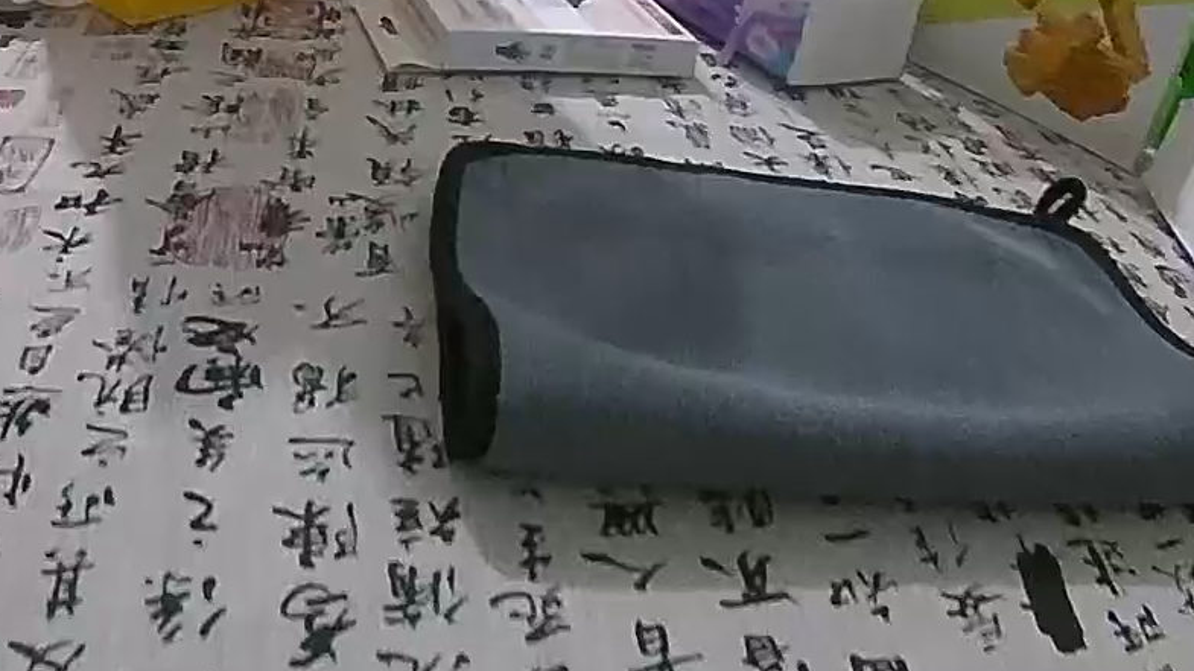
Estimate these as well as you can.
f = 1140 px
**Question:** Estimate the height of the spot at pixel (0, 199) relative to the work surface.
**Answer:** 0.0 centimeters.

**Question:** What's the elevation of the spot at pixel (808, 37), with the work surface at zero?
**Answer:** 3.0 centimeters.

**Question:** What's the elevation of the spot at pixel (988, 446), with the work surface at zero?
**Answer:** 2.2 centimeters.

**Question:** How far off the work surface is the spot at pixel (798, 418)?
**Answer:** 2.6 centimeters.

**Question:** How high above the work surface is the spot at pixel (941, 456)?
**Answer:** 1.9 centimeters.

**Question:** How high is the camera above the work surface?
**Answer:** 22.1 centimeters.

